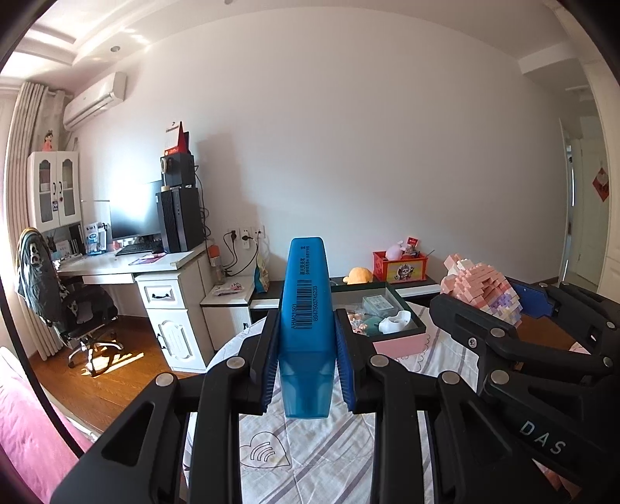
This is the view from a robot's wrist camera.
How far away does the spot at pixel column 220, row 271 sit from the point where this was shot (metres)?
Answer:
roughly 1.52 m
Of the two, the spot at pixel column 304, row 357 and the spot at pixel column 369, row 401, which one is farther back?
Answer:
the spot at pixel column 304, row 357
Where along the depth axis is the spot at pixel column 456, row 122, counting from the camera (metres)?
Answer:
roughly 1.38 m
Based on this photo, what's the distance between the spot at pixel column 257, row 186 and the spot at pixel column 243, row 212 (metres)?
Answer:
roughly 0.20 m
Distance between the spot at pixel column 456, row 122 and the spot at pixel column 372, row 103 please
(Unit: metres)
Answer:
roughly 0.72 m
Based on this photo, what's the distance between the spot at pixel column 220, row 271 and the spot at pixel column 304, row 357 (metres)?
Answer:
roughly 1.54 m
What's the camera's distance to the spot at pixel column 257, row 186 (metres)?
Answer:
roughly 1.50 m
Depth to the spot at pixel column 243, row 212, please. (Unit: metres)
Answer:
roughly 1.54 m
